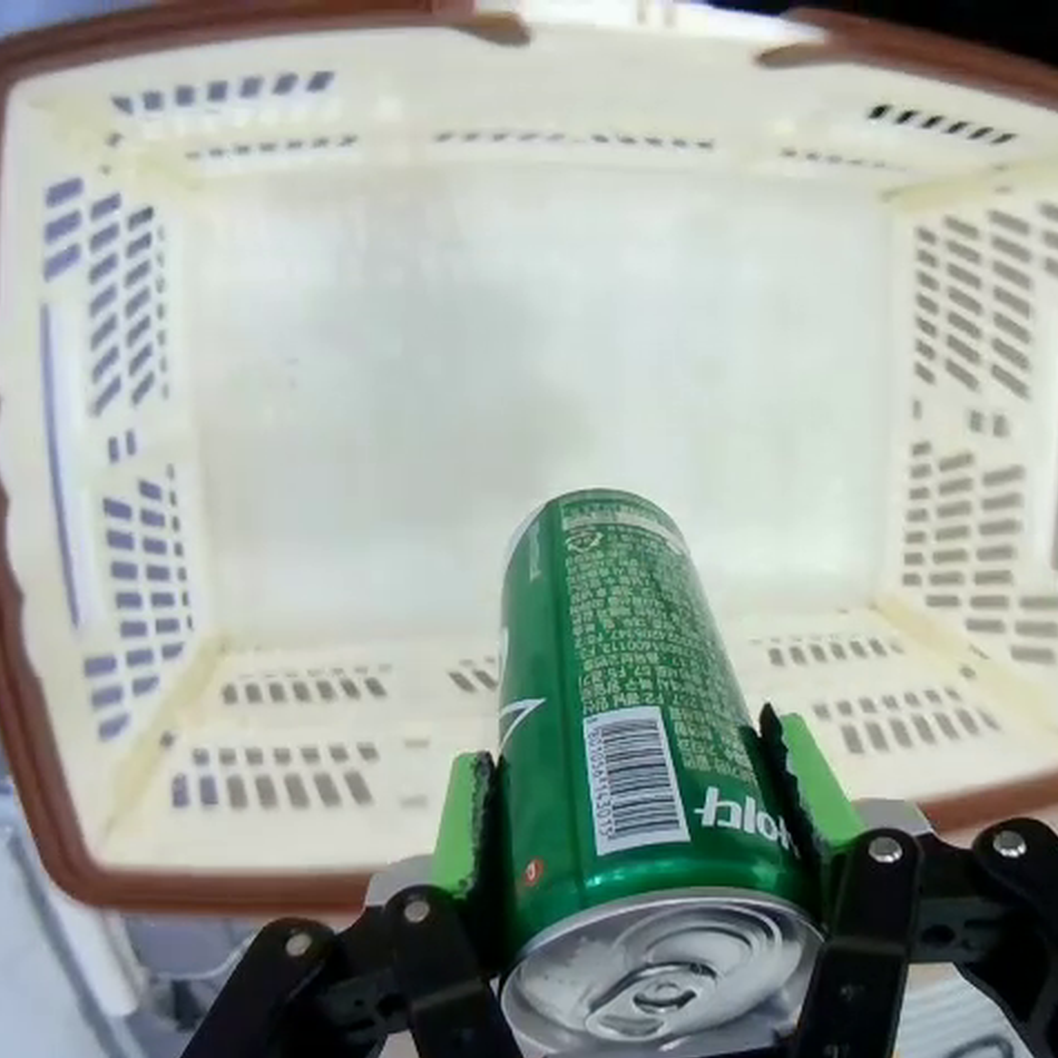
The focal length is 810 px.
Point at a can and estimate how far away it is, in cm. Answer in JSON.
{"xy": [660, 889], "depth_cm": 9.9}
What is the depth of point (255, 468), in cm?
37.3
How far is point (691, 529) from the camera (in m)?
0.418
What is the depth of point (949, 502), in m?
0.369
